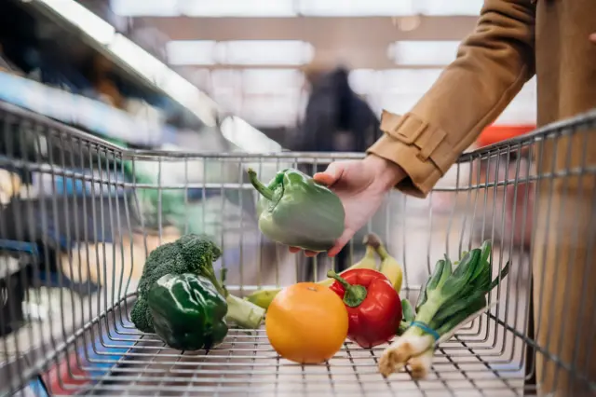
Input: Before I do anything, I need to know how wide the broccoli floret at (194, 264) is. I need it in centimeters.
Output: Somewhere near 14.1 cm.
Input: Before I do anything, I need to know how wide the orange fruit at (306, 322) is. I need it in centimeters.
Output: Somewhere near 9.3 cm.
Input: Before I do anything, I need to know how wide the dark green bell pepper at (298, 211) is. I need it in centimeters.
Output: Somewhere near 8.8 cm.
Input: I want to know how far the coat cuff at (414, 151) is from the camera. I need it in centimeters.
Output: About 90.5 cm.
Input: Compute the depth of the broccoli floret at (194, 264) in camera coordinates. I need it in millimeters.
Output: Estimated at 921 mm.
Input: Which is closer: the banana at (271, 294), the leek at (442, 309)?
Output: The leek, it seems.
